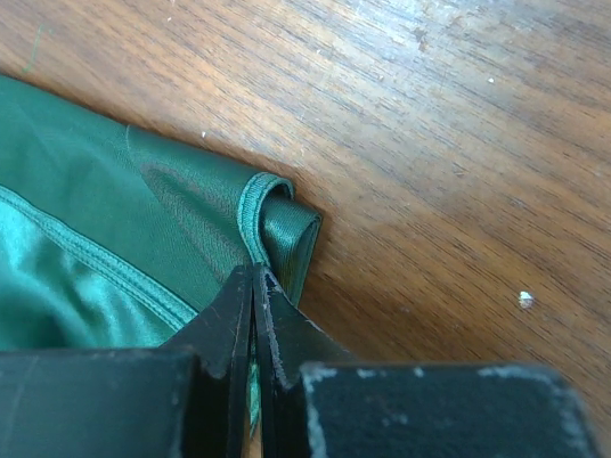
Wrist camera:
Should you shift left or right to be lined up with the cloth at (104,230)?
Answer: Left.
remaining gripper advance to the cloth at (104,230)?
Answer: 4.6 centimeters.
